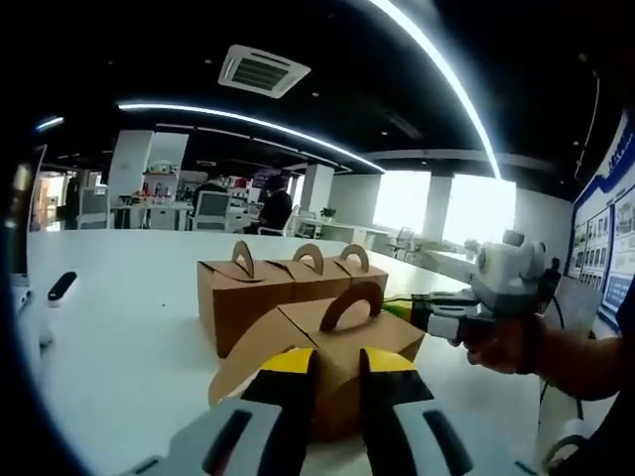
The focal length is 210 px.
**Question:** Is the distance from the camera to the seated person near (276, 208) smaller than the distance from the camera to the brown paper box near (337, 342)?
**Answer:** no

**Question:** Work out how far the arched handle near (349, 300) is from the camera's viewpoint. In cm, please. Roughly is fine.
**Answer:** 14 centimeters

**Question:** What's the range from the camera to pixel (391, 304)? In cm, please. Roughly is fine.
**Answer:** 21 centimeters

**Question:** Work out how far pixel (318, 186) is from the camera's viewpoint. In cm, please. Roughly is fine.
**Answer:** 558 centimeters

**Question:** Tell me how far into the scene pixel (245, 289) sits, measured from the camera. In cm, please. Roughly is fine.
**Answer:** 19 centimeters

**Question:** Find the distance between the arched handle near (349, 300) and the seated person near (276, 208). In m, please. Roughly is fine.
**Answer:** 2.34 meters

